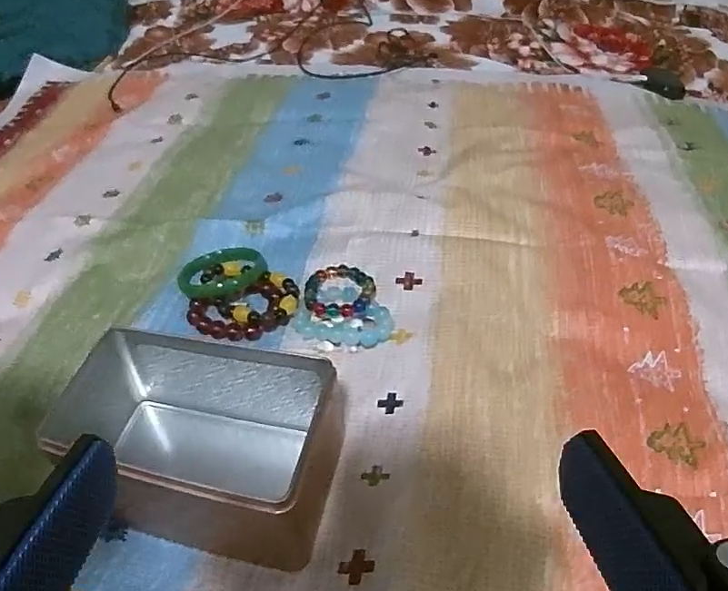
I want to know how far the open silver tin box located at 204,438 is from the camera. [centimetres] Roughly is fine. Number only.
32
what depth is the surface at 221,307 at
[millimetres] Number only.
417
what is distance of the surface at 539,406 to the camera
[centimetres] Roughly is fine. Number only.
34
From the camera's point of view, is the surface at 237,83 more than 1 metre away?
Nope.
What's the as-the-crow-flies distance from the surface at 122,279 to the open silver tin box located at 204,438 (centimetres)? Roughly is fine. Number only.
19
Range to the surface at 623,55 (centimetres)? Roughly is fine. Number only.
80
